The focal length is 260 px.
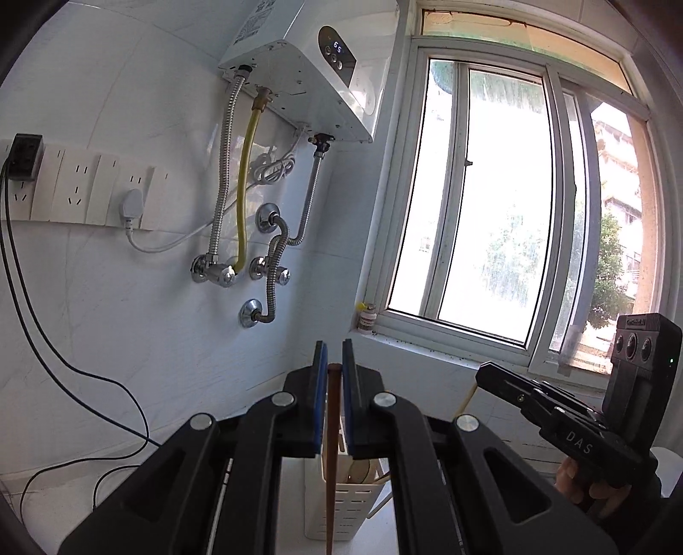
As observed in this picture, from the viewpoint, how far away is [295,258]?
651mm

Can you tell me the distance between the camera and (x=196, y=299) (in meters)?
0.409

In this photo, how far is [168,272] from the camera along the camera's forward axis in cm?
34.5

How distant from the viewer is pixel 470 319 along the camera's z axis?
681mm

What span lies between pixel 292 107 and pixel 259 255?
309 mm

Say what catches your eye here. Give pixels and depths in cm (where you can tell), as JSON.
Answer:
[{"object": "dark reddish-brown wooden chopstick", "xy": [332, 461]}, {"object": "white slotted plastic utensil holder", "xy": [342, 504], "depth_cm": 24.1}]

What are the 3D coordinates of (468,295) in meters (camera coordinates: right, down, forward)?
(0.371, 0.024, 0.679)

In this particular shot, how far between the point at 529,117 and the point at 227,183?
0.910 metres

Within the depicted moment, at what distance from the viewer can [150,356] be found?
33.8 centimetres

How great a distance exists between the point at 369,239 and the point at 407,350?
0.299 meters

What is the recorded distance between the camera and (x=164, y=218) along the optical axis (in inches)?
12.26

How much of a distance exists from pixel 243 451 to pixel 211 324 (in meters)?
0.452

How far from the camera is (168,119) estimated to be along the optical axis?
25.8 centimetres

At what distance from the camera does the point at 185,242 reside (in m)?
0.361

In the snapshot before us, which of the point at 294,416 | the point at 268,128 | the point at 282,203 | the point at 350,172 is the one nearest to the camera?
the point at 294,416

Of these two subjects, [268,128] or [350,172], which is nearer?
[268,128]

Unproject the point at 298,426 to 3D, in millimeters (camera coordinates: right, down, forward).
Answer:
(-12, 43, 72)

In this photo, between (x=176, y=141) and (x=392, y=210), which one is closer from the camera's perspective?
(x=176, y=141)
